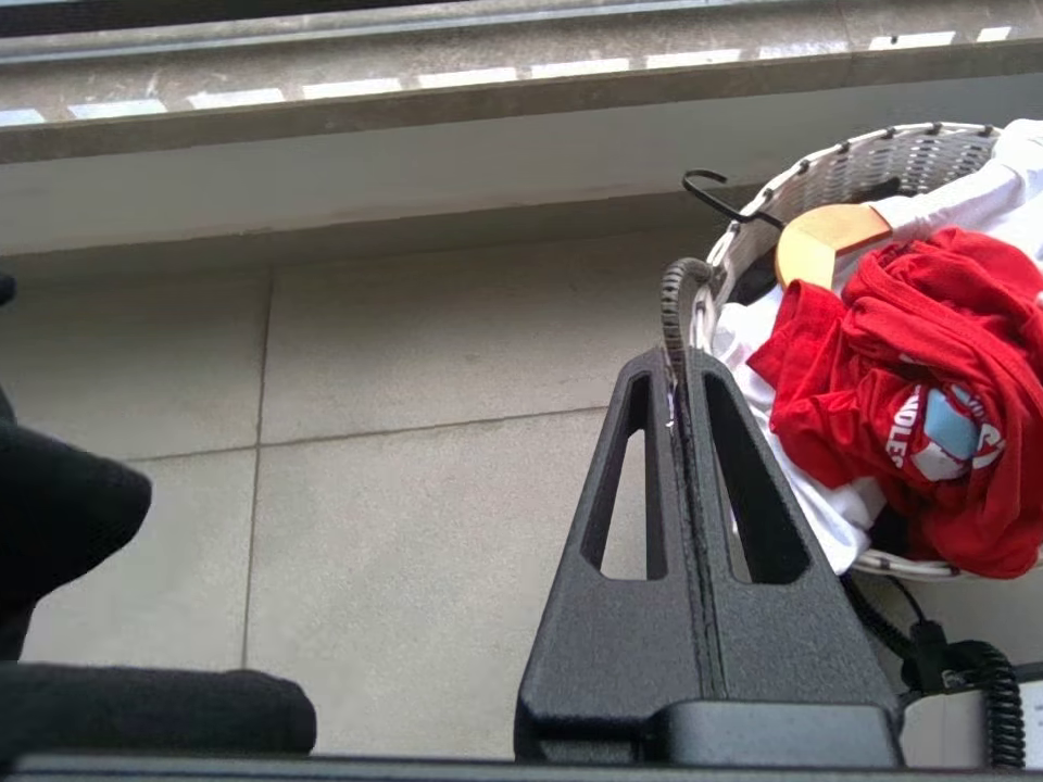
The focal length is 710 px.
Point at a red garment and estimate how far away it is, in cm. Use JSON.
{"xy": [934, 322], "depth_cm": 40.8}
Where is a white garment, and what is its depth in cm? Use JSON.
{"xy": [842, 508], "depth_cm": 45.2}
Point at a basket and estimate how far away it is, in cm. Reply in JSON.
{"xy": [929, 153], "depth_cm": 57.9}
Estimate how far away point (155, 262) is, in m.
0.859
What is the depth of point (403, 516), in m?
0.799
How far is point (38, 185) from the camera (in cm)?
71.8
